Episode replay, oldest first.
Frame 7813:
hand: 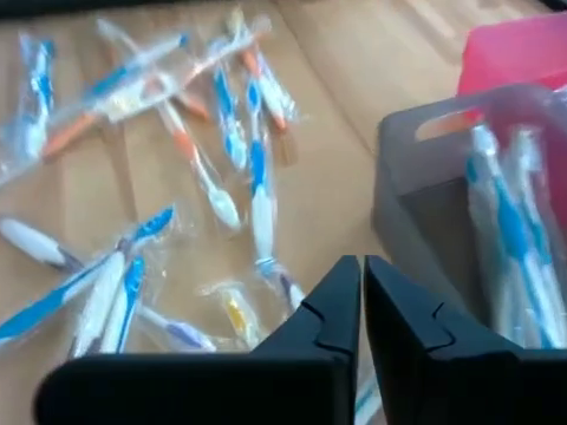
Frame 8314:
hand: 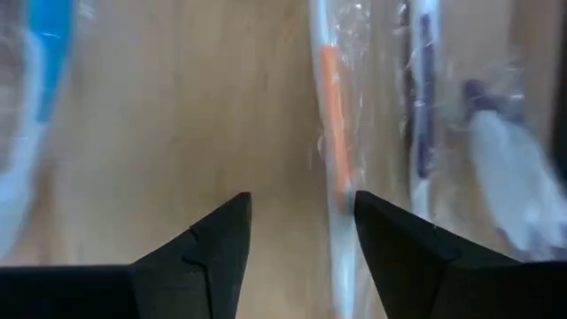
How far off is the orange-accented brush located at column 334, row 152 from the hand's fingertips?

2.2 cm

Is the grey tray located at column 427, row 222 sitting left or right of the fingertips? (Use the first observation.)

right

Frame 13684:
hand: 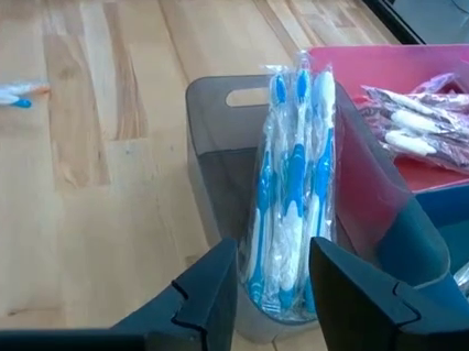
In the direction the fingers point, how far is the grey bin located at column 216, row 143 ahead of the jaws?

23.7 cm

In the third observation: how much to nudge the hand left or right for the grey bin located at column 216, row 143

4.0 cm to the left

